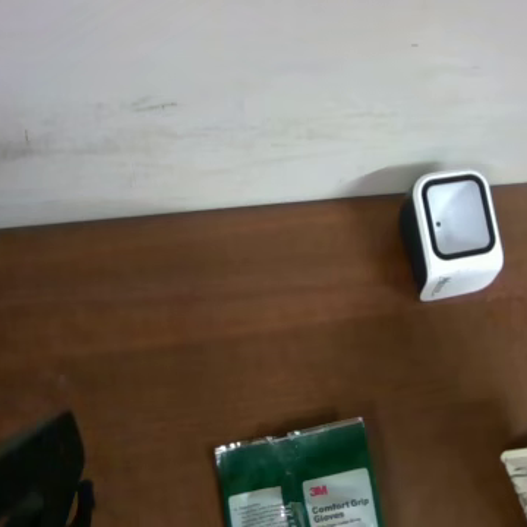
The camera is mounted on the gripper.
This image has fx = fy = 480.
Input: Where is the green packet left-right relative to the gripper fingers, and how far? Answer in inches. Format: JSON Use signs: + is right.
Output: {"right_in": -0.9}
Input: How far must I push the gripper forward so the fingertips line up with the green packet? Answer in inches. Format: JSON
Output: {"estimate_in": 9.3}
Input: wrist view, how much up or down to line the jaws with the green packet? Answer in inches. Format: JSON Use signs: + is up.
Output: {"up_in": -11.7}
